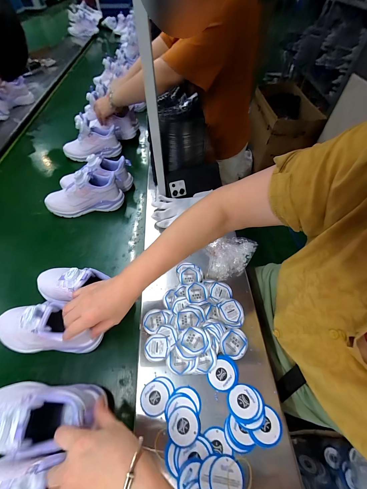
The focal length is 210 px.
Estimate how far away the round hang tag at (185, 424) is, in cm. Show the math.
Edges: (183, 406), (183, 447)
Actual size across the view ≈ 6.4 cm
Size in pixels = 447 − 406 = 41 px
Distance from the camera = focal length × actual size ÷ size in pixels = 210 × 6.4 ÷ 41 = 32.8 cm
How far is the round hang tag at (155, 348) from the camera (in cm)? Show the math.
Edges: (157, 334), (157, 362)
Actual size across the view ≈ 5.1 cm
Size in pixels = 362 − 334 = 28 px
Distance from the camera = focal length × actual size ÷ size in pixels = 210 × 5.1 ÷ 28 = 38.2 cm
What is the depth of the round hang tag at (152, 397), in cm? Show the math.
Edges: (155, 380), (155, 418)
Actual size across the view ≈ 6.1 cm
Size in pixels = 418 − 380 = 38 px
Distance from the camera = focal length × actual size ÷ size in pixels = 210 × 6.1 ÷ 38 = 33.7 cm
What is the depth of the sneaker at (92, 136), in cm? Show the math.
Edges: (62, 147), (121, 147)
Actual size across the view ≈ 22.2 cm
Size in pixels = 121 − 62 = 59 px
Distance from the camera = focal length × actual size ÷ size in pixels = 210 × 22.2 ÷ 59 = 79.0 cm
